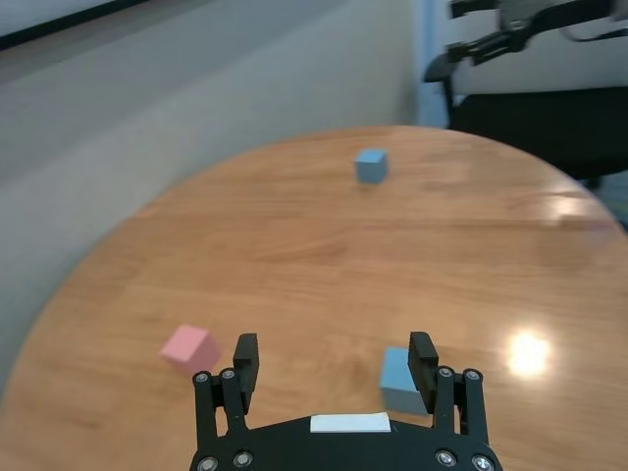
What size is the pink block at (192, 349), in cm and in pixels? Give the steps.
Actual size ≈ 4.1 cm
Edges: (174, 334), (213, 366)
Apparent size = √((213 − 174)² + (366 − 334)²) = 50 px
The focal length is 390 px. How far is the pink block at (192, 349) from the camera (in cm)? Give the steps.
Depth = focal length × actual size ÷ apparent size = 390 × 4.1 ÷ 50 = 32.0 cm
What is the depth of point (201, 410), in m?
0.131
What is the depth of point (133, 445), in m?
0.281
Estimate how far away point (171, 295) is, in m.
0.403
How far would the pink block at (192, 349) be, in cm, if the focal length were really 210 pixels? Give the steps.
Depth = focal length × actual size ÷ apparent size = 210 × 4.1 ÷ 50 = 17.2 cm
